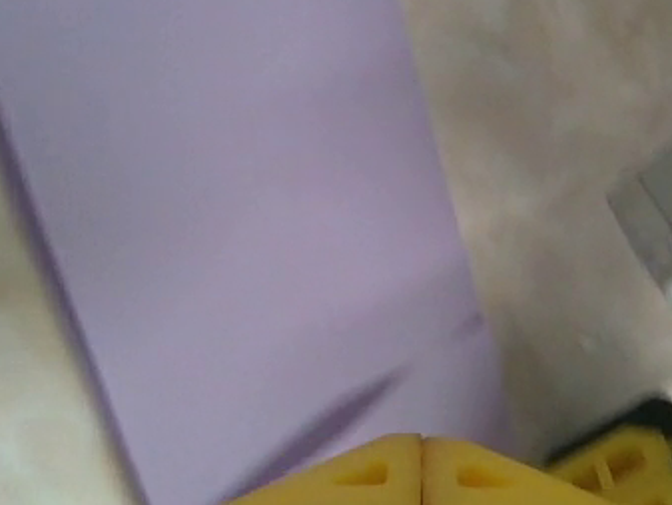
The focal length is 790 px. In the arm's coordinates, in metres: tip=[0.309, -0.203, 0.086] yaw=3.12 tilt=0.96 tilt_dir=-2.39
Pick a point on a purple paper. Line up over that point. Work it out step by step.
Purple paper: pixel (210, 120)
Going straight down, the gripper lands at: (140, 419)
Offset right in the image ~ 0.011 m
Offset up in the image ~ 0.057 m
Image right, in the arm's axes = (cos(yaw), sin(yaw)) = (cos(3.12), sin(3.12)) = (-1.000, 0.022)
Image up, in the arm's axes = (-sin(yaw), cos(yaw)) = (-0.022, -1.000)
Move = offset right * image right + offset up * image up = 0.011 * (-1.000, 0.022) + 0.057 * (-0.022, -1.000) = (-0.012, -0.057) m
Target = tip + move = (0.309, -0.203) + (-0.012, -0.057) = (0.297, -0.260) m
Length of the move = sqrt((-0.012)**2 + (-0.057)**2) = 0.058 m
Lined up before moving (within 0.02 m)? 0.058 >= 0.02, so no
